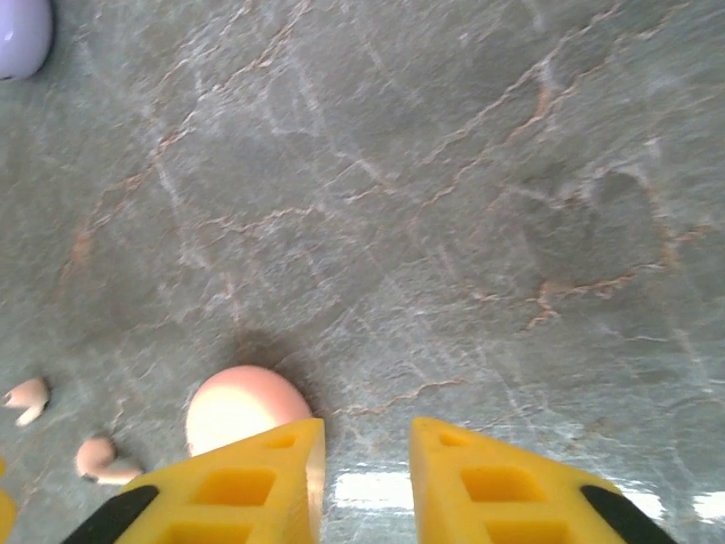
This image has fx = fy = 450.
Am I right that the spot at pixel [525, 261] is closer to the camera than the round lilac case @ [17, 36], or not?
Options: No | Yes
Yes
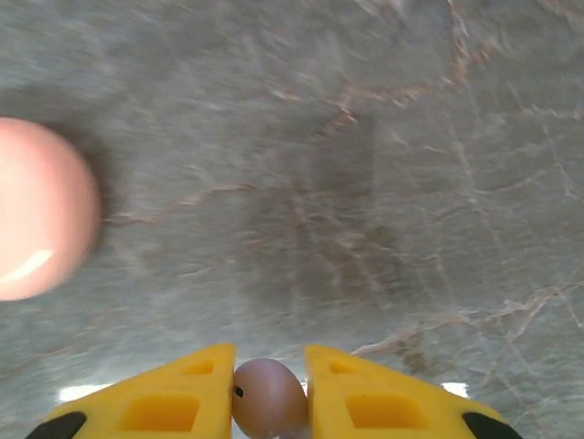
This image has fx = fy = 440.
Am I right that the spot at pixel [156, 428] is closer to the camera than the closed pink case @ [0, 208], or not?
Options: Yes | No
Yes
